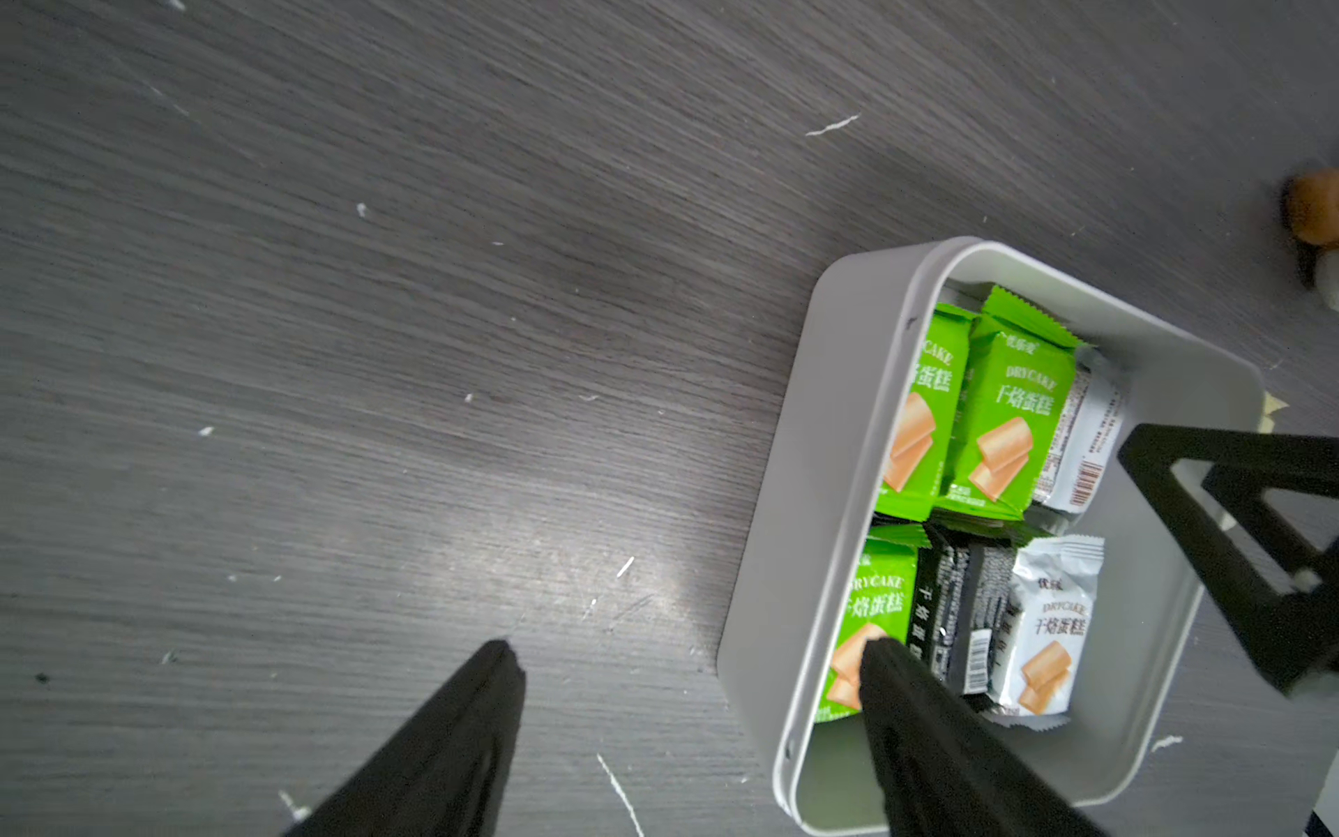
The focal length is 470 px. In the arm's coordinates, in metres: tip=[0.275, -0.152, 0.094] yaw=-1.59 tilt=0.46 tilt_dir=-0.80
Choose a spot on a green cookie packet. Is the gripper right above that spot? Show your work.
Green cookie packet: pixel (913, 469)
Spot straight below the gripper: (601, 521)
Error right in the picture ≈ 0.106 m
Error up in the picture ≈ 0.019 m
Picture right, in the arm's axes = (cos(yaw), sin(yaw)) = (cos(-1.59), sin(-1.59)) = (-0.019, -1.000)
Picture up, in the arm's axes = (-sin(yaw), cos(yaw)) = (1.000, -0.019)
Move = error right · picture right + error up · picture up = 0.106 · (-0.019, -1.000) + 0.019 · (1.000, -0.019) = (0.017, -0.106) m
New position = tip + move = (0.275, -0.152) + (0.017, -0.106) = (0.292, -0.258) m
Distance to move = √(0.017² + (-0.106)²) = 0.107 m
Lined up (within 0.02 m)? 0.107 ≥ 0.02, so no
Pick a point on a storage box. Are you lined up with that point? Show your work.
Storage box: pixel (876, 294)
Spot straight below the gripper: (601, 521)
Error right in the picture ≈ 0.082 m
Error up in the picture ≈ 0.075 m
Picture right, in the arm's axes = (cos(yaw), sin(yaw)) = (cos(-1.59), sin(-1.59)) = (-0.019, -1.000)
Picture up, in the arm's axes = (-sin(yaw), cos(yaw)) = (1.000, -0.019)
Move = error right · picture right + error up · picture up = 0.082 · (-0.019, -1.000) + 0.075 · (1.000, -0.019) = (0.073, -0.083) m
New position = tip + move = (0.275, -0.152) + (0.073, -0.083) = (0.348, -0.235) m
Distance to move = √(0.073² + (-0.083)²) = 0.111 m
Lined up (within 0.02 m)? 0.111 ≥ 0.02, so no
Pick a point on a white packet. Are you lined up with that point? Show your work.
White packet: pixel (1053, 585)
Spot straight below the gripper: (601, 521)
Error right in the picture ≈ 0.191 m
Error up in the picture ≈ -0.038 m
Picture right, in the arm's axes = (cos(yaw), sin(yaw)) = (cos(-1.59), sin(-1.59)) = (-0.019, -1.000)
Picture up, in the arm's axes = (-sin(yaw), cos(yaw)) = (1.000, -0.019)
Move = error right · picture right + error up · picture up = 0.191 · (-0.019, -1.000) + (-0.038) · (1.000, -0.019) = (-0.042, -0.190) m
New position = tip + move = (0.275, -0.152) + (-0.042, -0.190) = (0.233, -0.342) m
Distance to move = √((-0.042)² + (-0.190)²) = 0.195 m
Lined up (within 0.02 m)? 0.195 ≥ 0.02, so no
